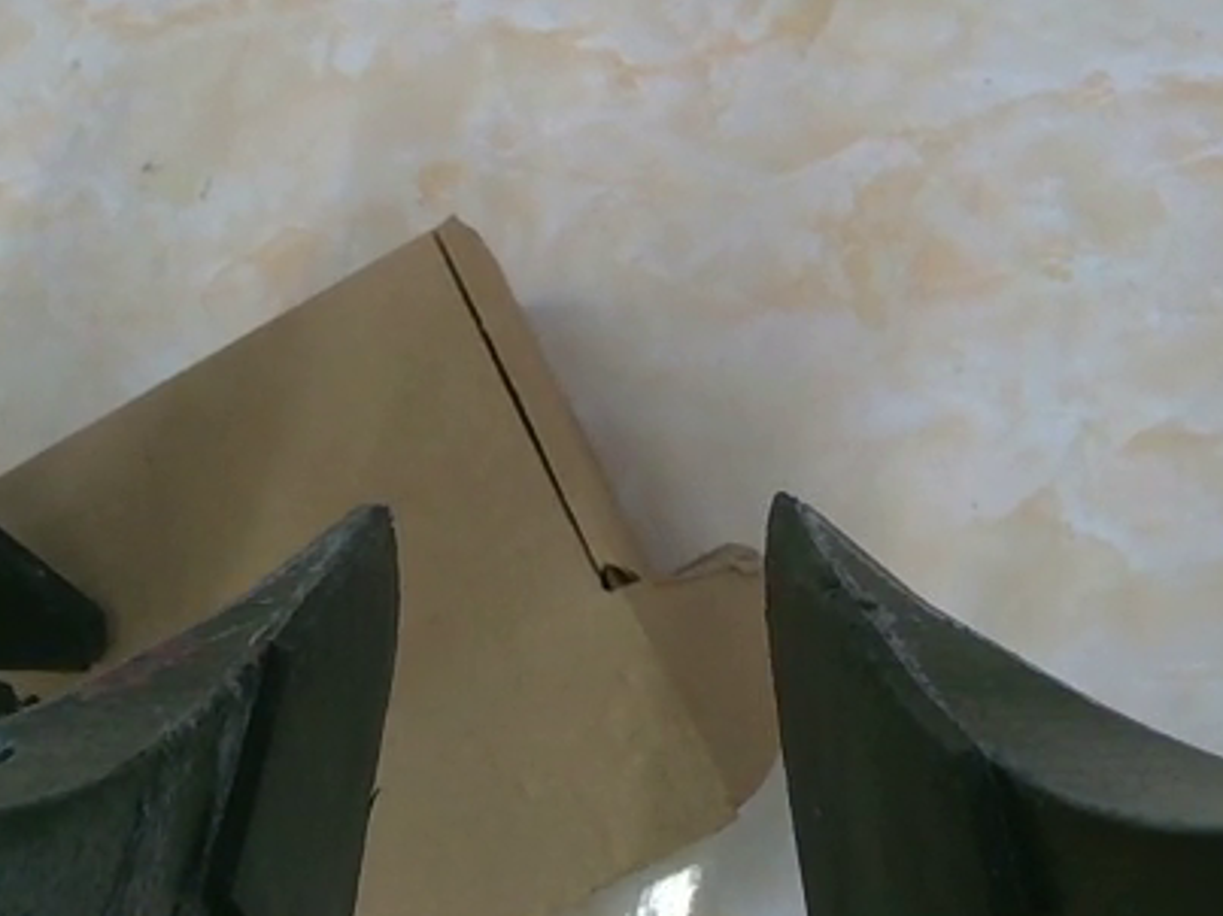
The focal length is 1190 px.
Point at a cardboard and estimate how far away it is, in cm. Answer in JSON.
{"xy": [584, 705], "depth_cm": 22.4}
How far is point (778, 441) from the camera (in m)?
0.285
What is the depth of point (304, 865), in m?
0.098
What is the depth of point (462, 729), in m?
0.229
